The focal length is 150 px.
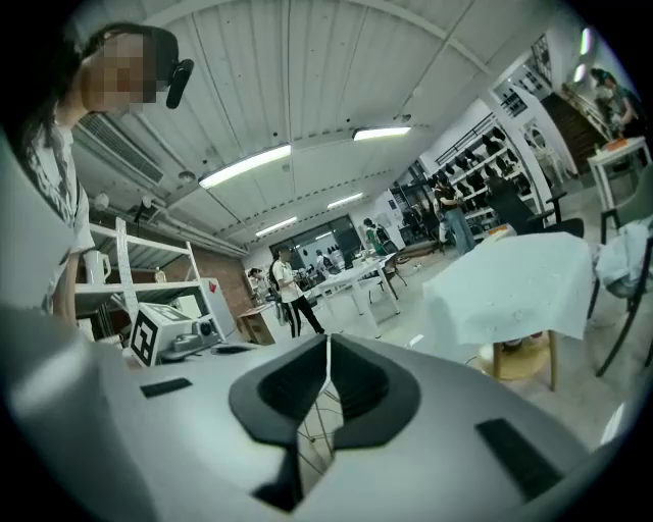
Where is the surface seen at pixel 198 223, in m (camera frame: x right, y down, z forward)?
(-2.747, -0.760, 2.719)

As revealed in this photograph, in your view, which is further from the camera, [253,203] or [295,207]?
[295,207]

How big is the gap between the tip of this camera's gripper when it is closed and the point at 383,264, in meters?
2.365

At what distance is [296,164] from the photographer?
258.4cm

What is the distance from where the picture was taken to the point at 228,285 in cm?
353.0

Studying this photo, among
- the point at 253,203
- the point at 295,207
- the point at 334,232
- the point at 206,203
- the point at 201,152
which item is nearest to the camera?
the point at 201,152

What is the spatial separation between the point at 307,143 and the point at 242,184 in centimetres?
134.7

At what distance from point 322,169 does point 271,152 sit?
175.6 centimetres

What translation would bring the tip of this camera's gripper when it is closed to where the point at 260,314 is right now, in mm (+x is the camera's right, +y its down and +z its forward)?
(-1238, 1012, 2610)

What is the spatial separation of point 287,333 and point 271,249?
9.439ft

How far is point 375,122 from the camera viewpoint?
213.5 centimetres

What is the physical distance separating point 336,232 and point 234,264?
336.2 cm

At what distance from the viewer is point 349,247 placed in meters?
4.702

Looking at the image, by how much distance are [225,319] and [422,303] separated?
2.789 meters

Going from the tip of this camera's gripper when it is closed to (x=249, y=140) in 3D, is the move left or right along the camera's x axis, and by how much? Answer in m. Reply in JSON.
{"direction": "left", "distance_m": 1.009}

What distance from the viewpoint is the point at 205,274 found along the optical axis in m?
2.787

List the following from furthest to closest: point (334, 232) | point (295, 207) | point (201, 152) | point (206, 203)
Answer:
point (334, 232) → point (295, 207) → point (206, 203) → point (201, 152)

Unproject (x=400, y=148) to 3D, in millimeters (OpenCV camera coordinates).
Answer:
(1913, -2842, 3216)

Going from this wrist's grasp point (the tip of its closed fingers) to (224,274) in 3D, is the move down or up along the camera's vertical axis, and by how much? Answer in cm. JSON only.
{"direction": "down", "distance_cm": 36.4}

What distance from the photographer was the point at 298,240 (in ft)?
15.335

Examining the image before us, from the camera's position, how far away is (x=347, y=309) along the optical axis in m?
3.014

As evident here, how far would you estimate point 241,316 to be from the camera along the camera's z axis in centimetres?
303.1

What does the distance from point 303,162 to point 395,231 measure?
3688mm

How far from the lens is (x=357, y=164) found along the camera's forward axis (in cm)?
340.9

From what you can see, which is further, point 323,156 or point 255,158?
point 323,156

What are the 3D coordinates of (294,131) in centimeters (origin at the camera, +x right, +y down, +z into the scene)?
(-45.1, -183.5, 180.6)

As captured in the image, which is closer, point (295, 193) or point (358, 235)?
point (295, 193)
